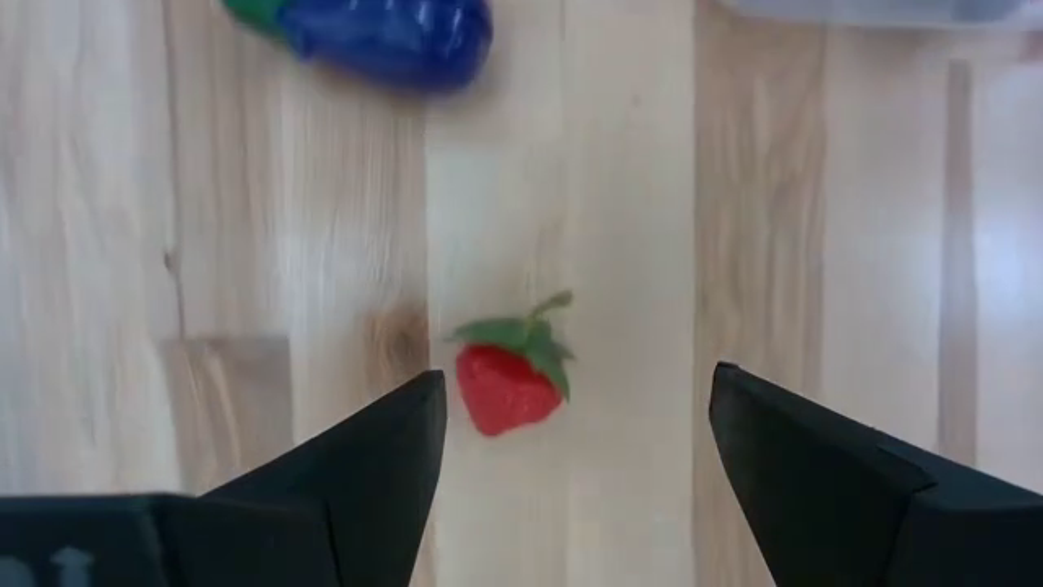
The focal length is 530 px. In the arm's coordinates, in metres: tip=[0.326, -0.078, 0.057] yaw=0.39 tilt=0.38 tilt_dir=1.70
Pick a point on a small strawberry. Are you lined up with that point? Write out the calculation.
Small strawberry: at (509, 375)
Spot straight below the gripper: (551, 370)
Offset right in the picture ≈ -0.011 m
Offset up in the picture ≈ -0.001 m
Picture right, in the arm's axes = (cos(yaw), sin(yaw)) = (cos(0.39), sin(0.39)) = (0.925, 0.380)
Picture up, in the arm's axes = (-sin(yaw), cos(yaw)) = (-0.380, 0.925)
Move = offset right * picture right + offset up * picture up = -0.011 * (0.925, 0.380) + (-0.001) * (-0.380, 0.925) = (-0.010, -0.005) m
New position = tip + move = (0.326, -0.078) + (-0.010, -0.005) = (0.316, -0.083) m
Distance to move = sqrt((-0.010)^2 + (-0.005)^2) = 0.011 m
Lined up (within 0.02 m)? 0.011 < 0.02, so yes
